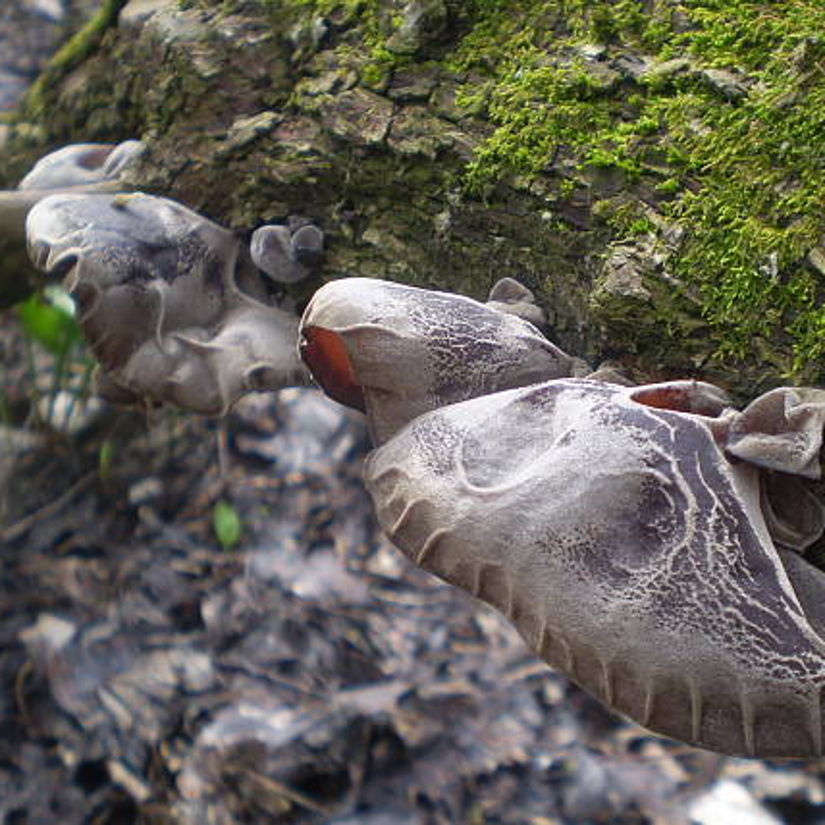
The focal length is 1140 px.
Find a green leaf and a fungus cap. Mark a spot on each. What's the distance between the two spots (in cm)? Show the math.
Green leaf: pixel (51, 320), depth ≈ 24.6 cm
Fungus cap: pixel (640, 561), depth ≈ 12.1 cm
Offset in the image plane ≈ 11.9 cm
Depth offset = 24.6 - 12.1 = 12.5 cm
Straight-line distance = sqrt(offset in the image plane^2 + depth offset^2) = sqrt(11.9^2 + 12.5^2) = 17.3 cm
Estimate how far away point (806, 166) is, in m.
0.14
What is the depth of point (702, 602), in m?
0.12
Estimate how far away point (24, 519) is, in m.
0.26
